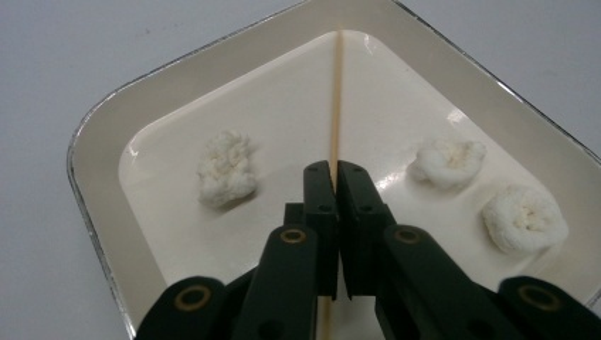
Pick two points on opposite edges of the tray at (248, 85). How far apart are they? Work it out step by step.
True size ≈ 17.4 cm
Opposite edges: (71, 179), (578, 143)
Apparent size = sqrt((578 - 71)^2 + (179 - 143)^2) = 508 px
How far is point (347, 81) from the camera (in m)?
0.141
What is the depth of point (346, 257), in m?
0.081
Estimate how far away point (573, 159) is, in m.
0.107
